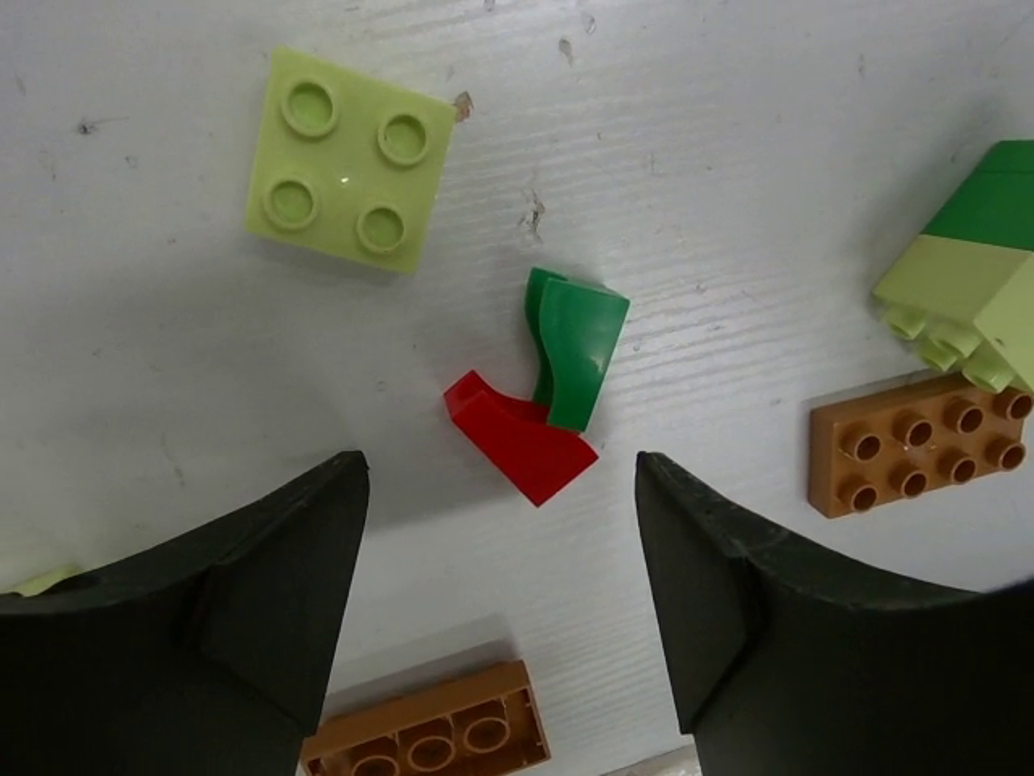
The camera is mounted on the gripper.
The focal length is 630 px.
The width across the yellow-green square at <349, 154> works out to 31 millimetres.
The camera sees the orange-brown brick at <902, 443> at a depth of 173 millimetres.
